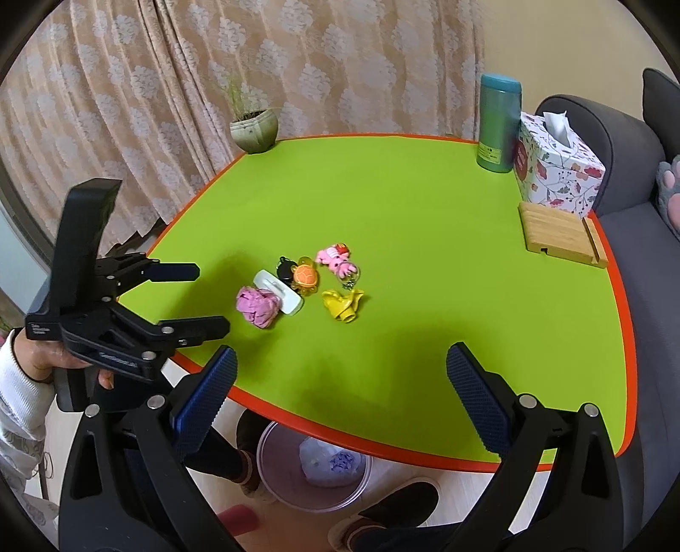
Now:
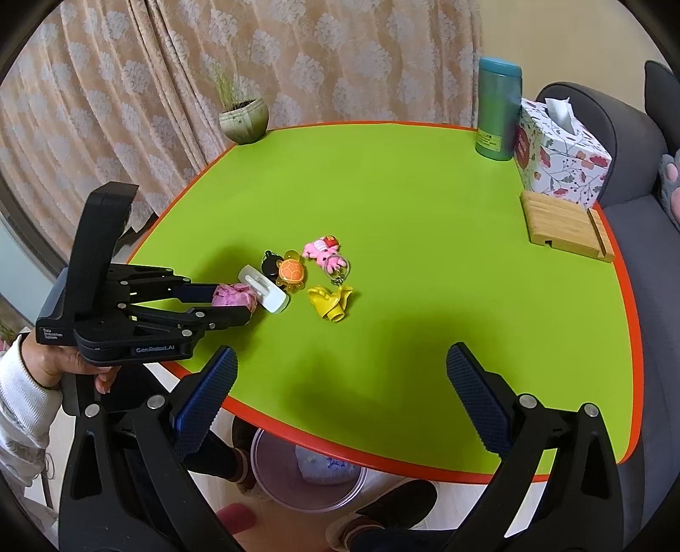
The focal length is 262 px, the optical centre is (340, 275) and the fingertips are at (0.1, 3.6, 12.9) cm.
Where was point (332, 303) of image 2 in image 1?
[345, 305]
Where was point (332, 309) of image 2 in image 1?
[344, 310]
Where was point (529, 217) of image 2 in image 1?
[526, 227]
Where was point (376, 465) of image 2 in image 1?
[384, 453]
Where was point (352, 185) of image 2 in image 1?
[360, 196]
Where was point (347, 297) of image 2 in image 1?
[358, 300]
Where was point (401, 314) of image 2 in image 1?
[407, 317]
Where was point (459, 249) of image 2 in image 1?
[460, 257]
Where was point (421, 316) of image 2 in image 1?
[426, 318]
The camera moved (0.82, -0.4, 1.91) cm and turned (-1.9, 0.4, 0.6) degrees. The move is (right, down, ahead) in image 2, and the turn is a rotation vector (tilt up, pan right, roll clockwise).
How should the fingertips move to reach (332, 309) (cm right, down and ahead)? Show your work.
In image 1: (344, 310)
Lens distortion: small
Corrected for the turn = (344, 310) rotated by (1.9, -0.4, -0.6) degrees = (342, 301)
Parallax in x = 342 - 332 = 10 px
Pixels from centre = 342 - 340 = 2 px
Depth = (focal length * move right - pixels from centre * move ahead) / parallax = (262 * 0.82 - 2 * 1.91) / 10 = (214.84 - 3.82) / 10 = 211.02 / 10 = 21.1 cm
Right of the camera = (x - centre x) * depth / focal length = (332 - 340) * 21.1 / 262 = -0.6 cm
Down from the camera = (y - centre y) * depth / focal length = (309 - 275) * 21.1 / 262 = 2.7 cm
From the fingertips = (right, down, depth) - fingertips = (-0.6, 2.7, 21.1) - (0.1, 3.6, 12.9) = (-0.7, -0.9, 8.2) cm
Would closing now pinch that exact spot? no
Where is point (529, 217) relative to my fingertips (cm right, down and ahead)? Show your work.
In image 1: (526, 227)
Lens distortion: too large to triangulate
Depth by eye ~ 22.9 cm
Right of the camera ~ 20.9 cm
Down from the camera ~ -6.4 cm
From the fingertips = (right, down, depth) - fingertips = (20.9, -6.4, 22.9) - (0.1, 3.6, 12.9) = (20.8, -10.0, 10.0) cm
Would closing now pinch that exact spot? no
